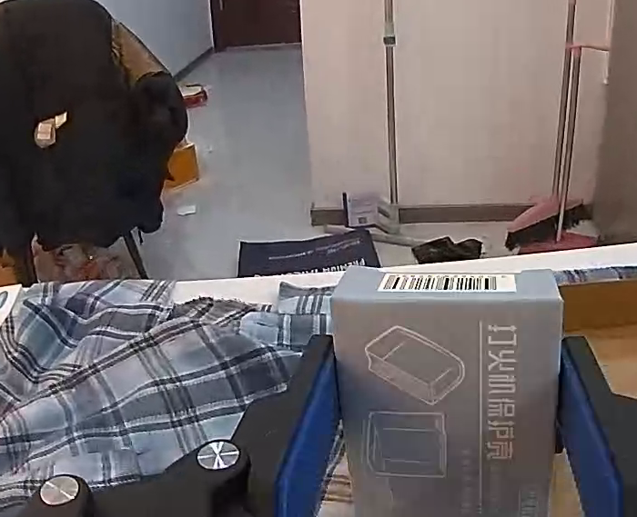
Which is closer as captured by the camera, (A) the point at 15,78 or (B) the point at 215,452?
(B) the point at 215,452

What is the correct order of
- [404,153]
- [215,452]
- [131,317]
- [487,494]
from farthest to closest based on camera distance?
[404,153] > [131,317] > [487,494] > [215,452]

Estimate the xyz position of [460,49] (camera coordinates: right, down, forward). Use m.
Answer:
(0.401, -0.611, 1.512)

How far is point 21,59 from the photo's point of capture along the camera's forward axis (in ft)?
3.894

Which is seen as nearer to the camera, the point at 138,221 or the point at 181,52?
the point at 138,221

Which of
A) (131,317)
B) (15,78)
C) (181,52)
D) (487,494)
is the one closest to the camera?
(487,494)

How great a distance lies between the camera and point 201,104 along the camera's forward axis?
3148 mm

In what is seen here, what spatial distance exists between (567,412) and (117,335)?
31.8 cm

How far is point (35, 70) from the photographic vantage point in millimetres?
1212

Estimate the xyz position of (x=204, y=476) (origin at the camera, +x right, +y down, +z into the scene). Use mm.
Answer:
(-18, 32, 77)

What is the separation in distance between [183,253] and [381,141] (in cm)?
75.9

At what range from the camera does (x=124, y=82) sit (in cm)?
130.3

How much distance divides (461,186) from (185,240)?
0.966m

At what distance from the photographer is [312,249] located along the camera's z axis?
68.62 inches

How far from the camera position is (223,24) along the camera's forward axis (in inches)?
163.05

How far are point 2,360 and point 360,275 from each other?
32.9cm

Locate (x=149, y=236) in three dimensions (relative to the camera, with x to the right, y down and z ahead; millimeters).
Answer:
(-621, -68, 1981)

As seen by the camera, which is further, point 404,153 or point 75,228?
point 404,153

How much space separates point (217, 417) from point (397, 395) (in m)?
0.226

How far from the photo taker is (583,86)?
1.493 metres

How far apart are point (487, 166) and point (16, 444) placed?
1.639 metres

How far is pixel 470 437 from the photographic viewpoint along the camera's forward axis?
105mm

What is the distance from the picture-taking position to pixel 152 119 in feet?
4.371
